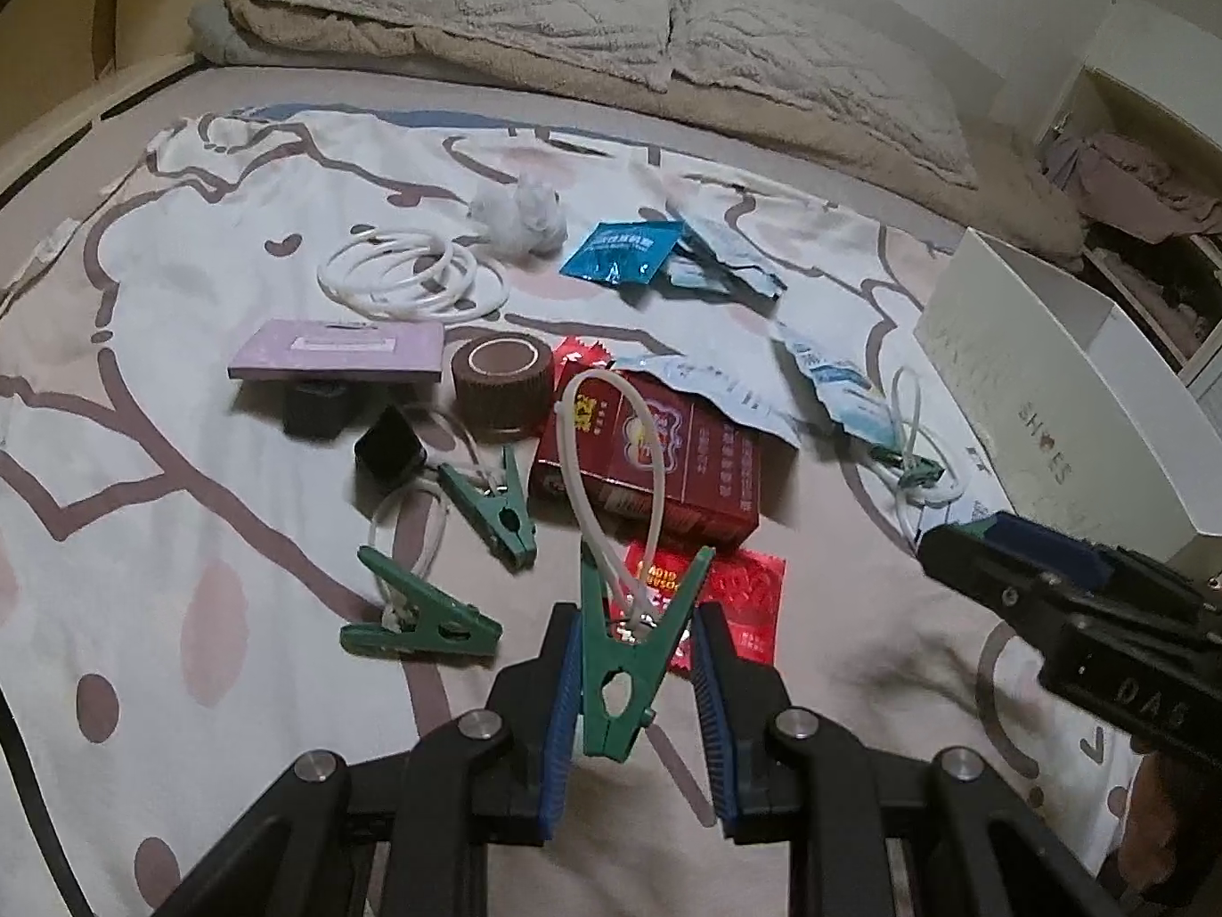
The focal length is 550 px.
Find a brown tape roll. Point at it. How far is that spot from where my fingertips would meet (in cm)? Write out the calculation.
Where the fingertips would meet: at (632, 627), depth ≈ 13.1 cm
Brown tape roll: at (501, 372), depth ≈ 21.2 cm
Forward = object depth − fingertip depth = 21.2 − 13.1 = 8.1 cm
Right of the fingertips ≈ -5.2 cm
Down from the fingertips ≈ -8.0 cm
Distance = √(forward² + right² + down²) = √(8.1² + (-5.2)² + (-8.0)²) = 12.5 cm
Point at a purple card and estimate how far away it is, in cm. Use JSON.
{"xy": [368, 352], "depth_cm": 20.9}
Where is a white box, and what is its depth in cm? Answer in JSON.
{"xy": [1100, 448], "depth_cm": 24.3}
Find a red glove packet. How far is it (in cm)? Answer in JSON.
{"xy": [744, 581], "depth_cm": 21.1}
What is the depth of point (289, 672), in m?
0.138
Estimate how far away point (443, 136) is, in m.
0.390
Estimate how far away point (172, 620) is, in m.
0.129
